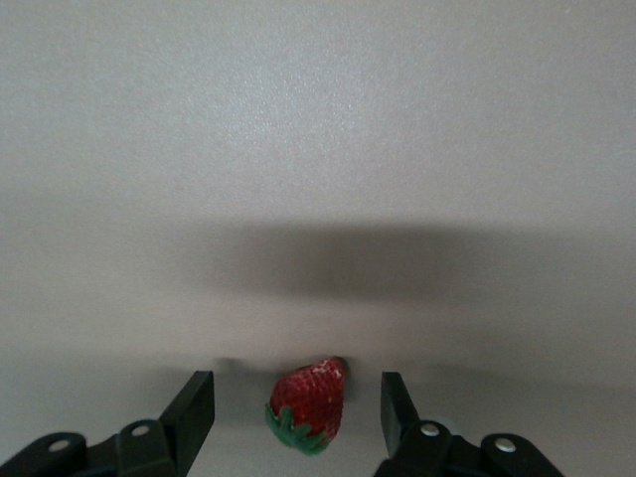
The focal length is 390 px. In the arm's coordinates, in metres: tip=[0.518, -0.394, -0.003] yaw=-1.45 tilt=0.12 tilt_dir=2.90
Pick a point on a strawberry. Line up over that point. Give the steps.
Strawberry: pixel (303, 412)
Where the gripper would land: (296, 388)
Error right in the image ≈ 0.004 m
Error up in the image ≈ 0.003 m
Image right, in the arm's axes = (cos(yaw), sin(yaw)) = (cos(-1.45), sin(-1.45)) = (0.121, -0.993)
Image up, in the arm's axes = (-sin(yaw), cos(yaw)) = (0.993, 0.121)
Move = error right * image right + error up * image up = 0.004 * (0.121, -0.993) + 0.003 * (0.993, 0.121) = (0.003, -0.004) m
Goal = tip + move = (0.518, -0.394) + (0.003, -0.004) = (0.521, -0.398) m
Distance to move = sqrt(0.003^2 + (-0.004)^2) = 0.005 m
Lined up already (within 0.02 m)? 0.005 < 0.02, so yes
